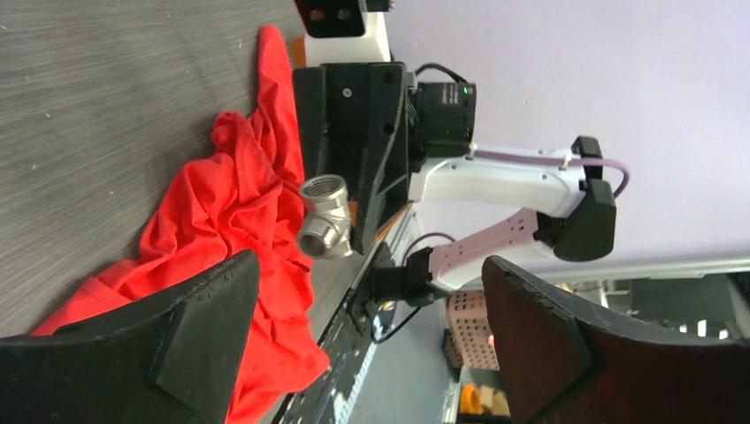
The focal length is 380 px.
the red cloth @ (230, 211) depth from viewpoint: 387 mm
the grey fitting @ (326, 224) fingertip range: 59 mm
